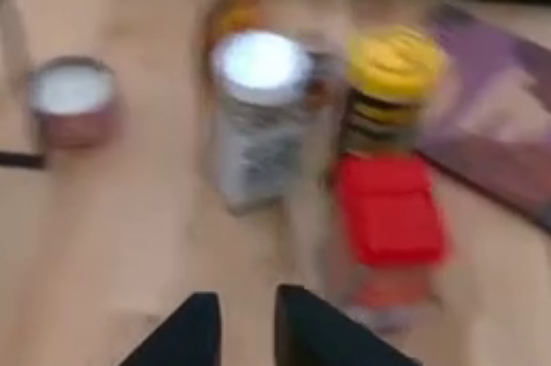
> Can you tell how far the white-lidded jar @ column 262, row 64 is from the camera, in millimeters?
approximately 360 millimeters
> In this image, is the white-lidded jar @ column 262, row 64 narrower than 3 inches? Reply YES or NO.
YES
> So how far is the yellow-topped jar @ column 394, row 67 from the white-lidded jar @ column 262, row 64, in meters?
approximately 0.068 meters
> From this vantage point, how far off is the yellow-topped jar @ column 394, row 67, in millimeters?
approximately 357 millimeters
